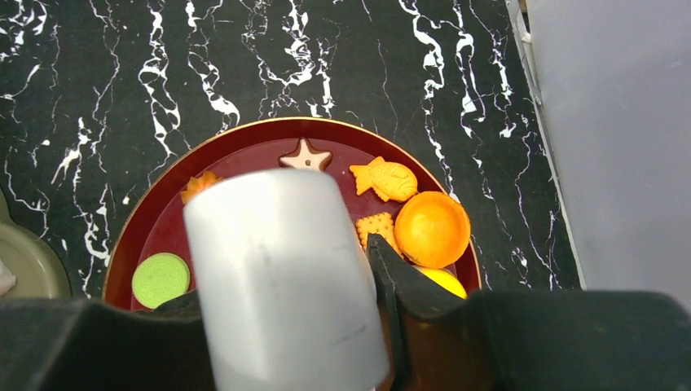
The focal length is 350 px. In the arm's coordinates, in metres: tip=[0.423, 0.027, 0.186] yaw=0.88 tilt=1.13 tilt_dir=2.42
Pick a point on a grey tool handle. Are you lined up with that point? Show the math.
Grey tool handle: pixel (277, 270)
Going straight down, the gripper lands at: (327, 240)
Offset right in the picture ~ -0.014 m
Offset up in the picture ~ -0.016 m
Picture right, in the arm's axes = (cos(yaw), sin(yaw)) = (cos(0.88), sin(0.88)) = (0.637, 0.771)
Picture up, in the arm's axes = (-sin(yaw), cos(yaw)) = (-0.771, 0.637)
Move = offset right * picture right + offset up * picture up = -0.014 * (0.637, 0.771) + (-0.016) * (-0.771, 0.637) = (0.003, -0.021) m
New position = tip + move = (0.423, 0.027) + (0.003, -0.021) = (0.426, 0.006) m
Distance to move = sqrt(0.003**2 + (-0.021)**2) = 0.021 m
Lined up (within 0.02 m)? 0.021 >= 0.02, so no
